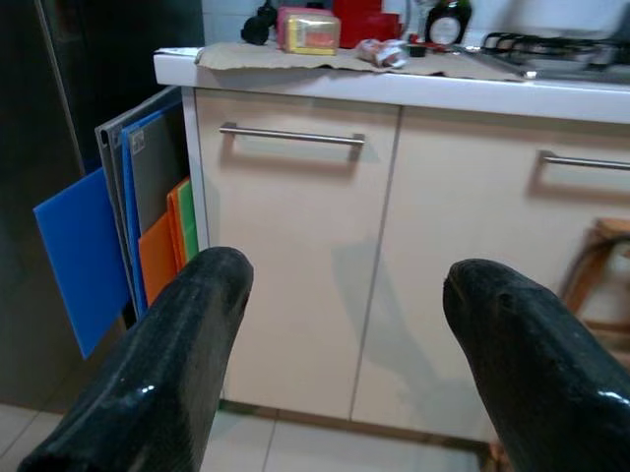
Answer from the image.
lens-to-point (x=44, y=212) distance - 486 millimetres
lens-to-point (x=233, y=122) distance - 538 millimetres
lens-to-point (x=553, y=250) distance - 561 millimetres
